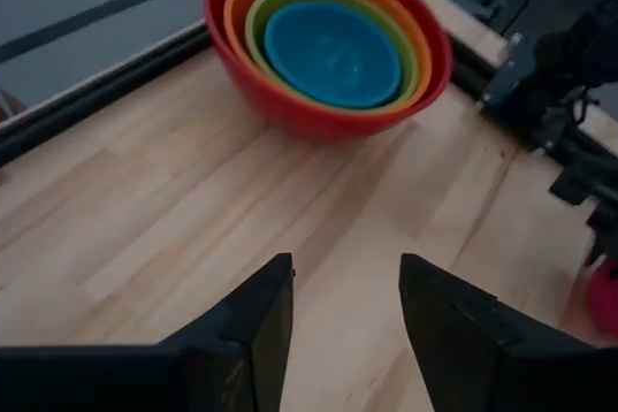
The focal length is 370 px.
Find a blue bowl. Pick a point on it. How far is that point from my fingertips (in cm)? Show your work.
Where the fingertips would meet: at (352, 273), depth: about 11.0 cm
Blue bowl: at (329, 50), depth: about 43.1 cm
Forward = object depth - fingertip depth = 43.1 - 11.0 = 32.1 cm
Right of the fingertips: about 0.3 cm
Down from the fingertips: about -20.2 cm
Straight-line distance = sqrt(forward^2 + right^2 + down^2) = sqrt(32.1^2 + 0.3^2 + (-20.2)^2) = 37.9 cm
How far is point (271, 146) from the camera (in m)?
0.419
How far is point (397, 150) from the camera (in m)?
0.471
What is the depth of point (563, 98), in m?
0.500
